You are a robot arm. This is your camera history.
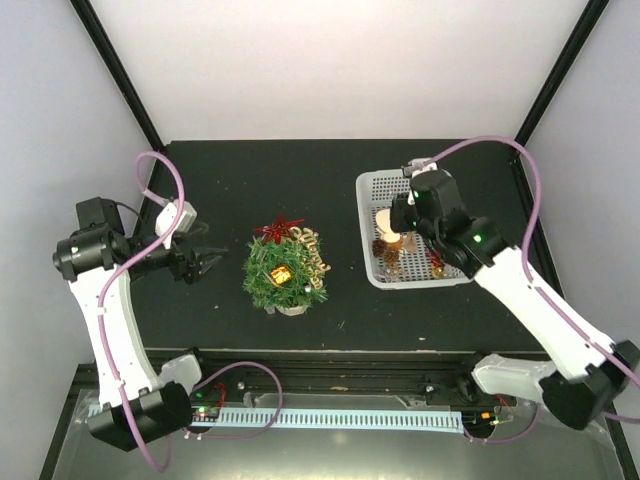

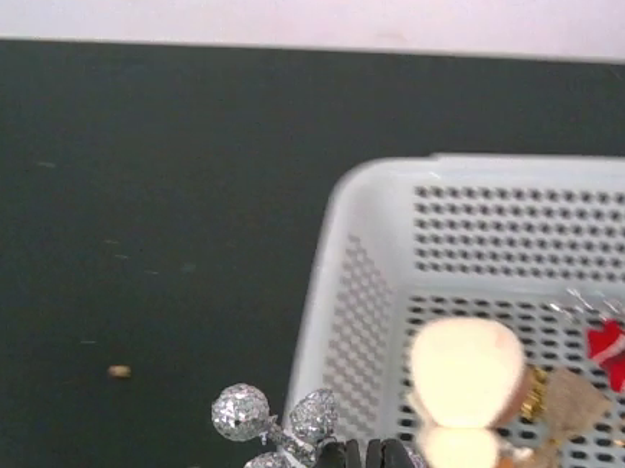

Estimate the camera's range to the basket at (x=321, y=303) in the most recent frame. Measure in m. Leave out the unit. 0.321
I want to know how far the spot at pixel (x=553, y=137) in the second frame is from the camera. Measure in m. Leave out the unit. 0.490
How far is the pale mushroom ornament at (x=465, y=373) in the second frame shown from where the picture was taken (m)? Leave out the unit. 0.350
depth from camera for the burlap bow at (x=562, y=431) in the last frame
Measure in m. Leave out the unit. 0.339
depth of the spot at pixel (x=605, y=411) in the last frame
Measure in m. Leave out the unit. 0.345
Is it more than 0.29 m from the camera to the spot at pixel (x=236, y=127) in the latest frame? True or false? True.
